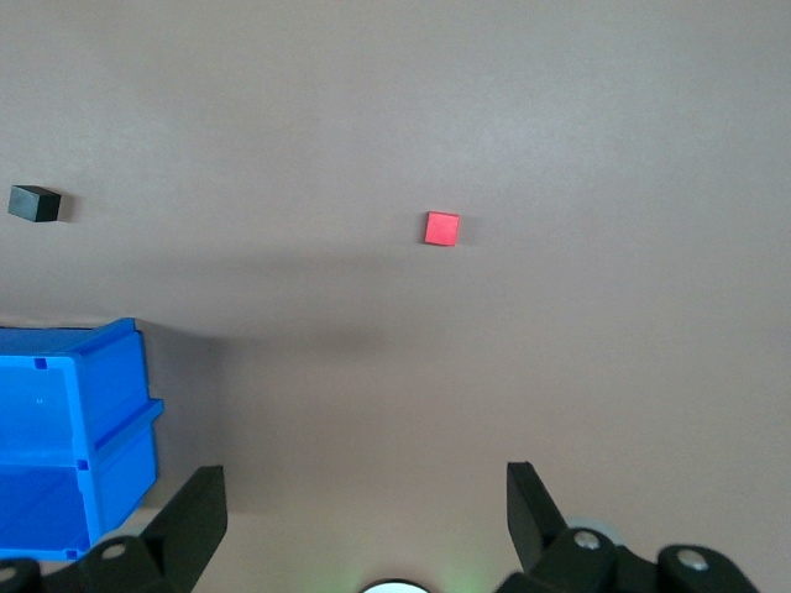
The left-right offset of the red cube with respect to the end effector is 6 cm right.
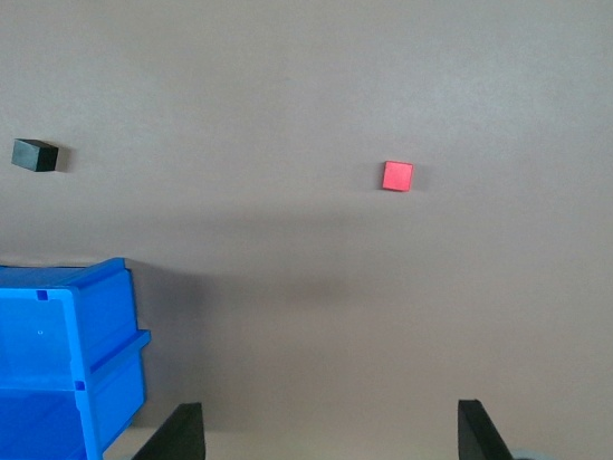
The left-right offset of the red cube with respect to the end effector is 6 cm right.
